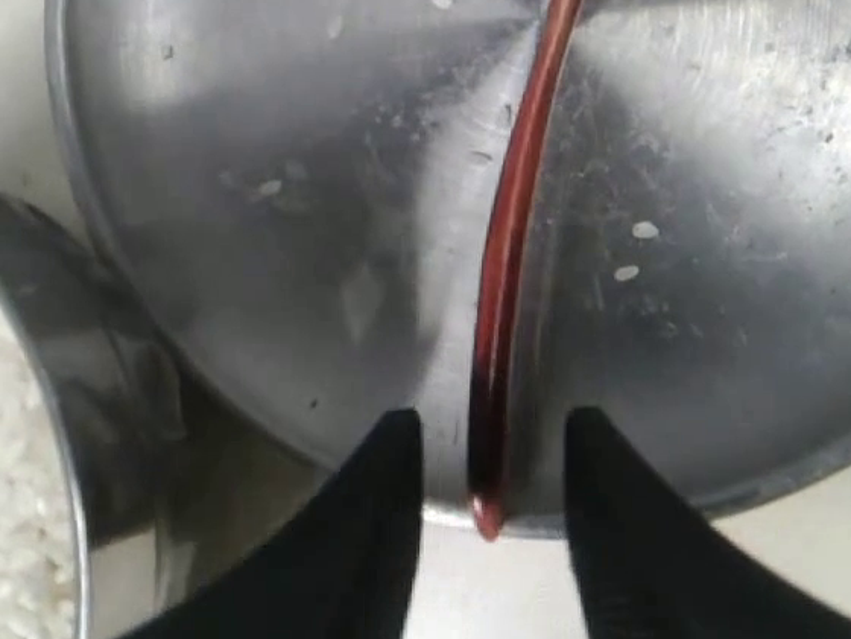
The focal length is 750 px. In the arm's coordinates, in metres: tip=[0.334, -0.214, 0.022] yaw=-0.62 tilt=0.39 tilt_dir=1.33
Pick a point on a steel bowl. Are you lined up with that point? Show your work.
Steel bowl: at (110, 384)
Going straight down, the gripper lands at: (506, 442)
Offset right in the image ≈ -0.057 m
Offset up in the image ≈ 0.013 m
Image right, in the arm's axes = (cos(yaw), sin(yaw)) = (cos(-0.62), sin(-0.62)) = (0.814, -0.581)
Image up, in the arm's axes = (-sin(yaw), cos(yaw)) = (0.581, 0.814)
Move = offset right × image right + offset up × image up = -0.057 × (0.814, -0.581) + 0.013 × (0.581, 0.814) = (-0.039, 0.044) m
New position = tip + move = (0.334, -0.214) + (-0.039, 0.044) = (0.295, -0.170) m
Length of the move = √((-0.039)² + 0.044²) = 0.059 m
Lined up (within 0.02 m)? 0.059 ≥ 0.02, so no
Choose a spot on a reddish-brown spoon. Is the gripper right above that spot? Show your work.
Reddish-brown spoon: at (518, 178)
Going straight down, the gripper lands at: (506, 442)
Offset right in the image ≈ 0.000 m
Offset up in the image ≈ 0.049 m
Image right, in the arm's axes = (cos(yaw), sin(yaw)) = (cos(-0.62), sin(-0.62)) = (0.814, -0.581)
Image up, in the arm's axes = (-sin(yaw), cos(yaw)) = (0.581, 0.814)
Move = offset right × image right + offset up × image up = 0.000 × (0.814, -0.581) + 0.049 × (0.581, 0.814) = (0.028, 0.040) m
New position = tip + move = (0.334, -0.214) + (0.028, 0.040) = (0.362, -0.174) m
Length of the move = √(0.028² + 0.040²) = 0.049 m
Lined up (within 0.02 m)? 0.049 ≥ 0.02, so no
